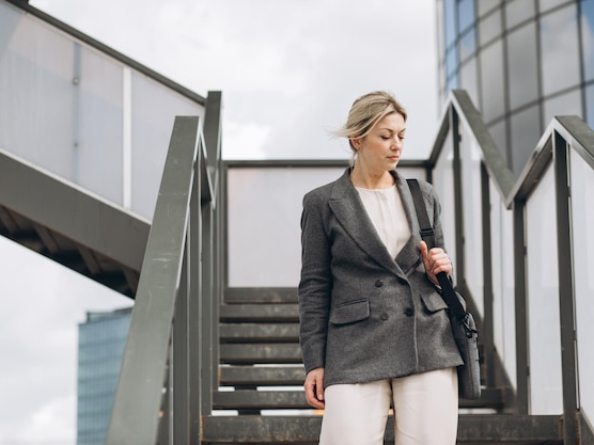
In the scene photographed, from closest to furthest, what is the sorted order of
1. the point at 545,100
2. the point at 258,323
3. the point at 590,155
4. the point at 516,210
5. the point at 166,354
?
1. the point at 166,354
2. the point at 590,155
3. the point at 516,210
4. the point at 258,323
5. the point at 545,100

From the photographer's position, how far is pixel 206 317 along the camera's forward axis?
6.15 m

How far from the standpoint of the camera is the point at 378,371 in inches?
134

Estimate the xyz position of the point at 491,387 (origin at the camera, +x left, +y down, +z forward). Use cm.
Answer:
(-105, 90, 652)

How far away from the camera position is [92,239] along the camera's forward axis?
7.66m

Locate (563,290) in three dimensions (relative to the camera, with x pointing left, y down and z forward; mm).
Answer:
(-1144, 293, 5178)

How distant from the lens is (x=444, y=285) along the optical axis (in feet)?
11.6

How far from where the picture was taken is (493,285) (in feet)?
22.5

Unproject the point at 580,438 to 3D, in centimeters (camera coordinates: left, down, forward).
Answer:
(-118, 90, 501)

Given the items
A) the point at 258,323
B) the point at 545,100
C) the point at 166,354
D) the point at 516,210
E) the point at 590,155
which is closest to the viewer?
the point at 166,354

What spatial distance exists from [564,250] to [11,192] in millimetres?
3873

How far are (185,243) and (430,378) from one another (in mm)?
1308

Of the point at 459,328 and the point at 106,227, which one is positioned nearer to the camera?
the point at 459,328

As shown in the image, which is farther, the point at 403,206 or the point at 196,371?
the point at 196,371

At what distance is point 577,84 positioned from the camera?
28058mm

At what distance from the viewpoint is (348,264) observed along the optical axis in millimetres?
3594

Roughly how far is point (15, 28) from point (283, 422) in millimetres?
4170

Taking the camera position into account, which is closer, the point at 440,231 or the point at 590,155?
the point at 440,231

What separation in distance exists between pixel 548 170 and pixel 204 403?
6.63 ft

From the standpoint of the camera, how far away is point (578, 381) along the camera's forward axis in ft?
16.7

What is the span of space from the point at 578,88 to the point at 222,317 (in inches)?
862

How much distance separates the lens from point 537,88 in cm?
2923

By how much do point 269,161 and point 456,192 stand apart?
6.22ft
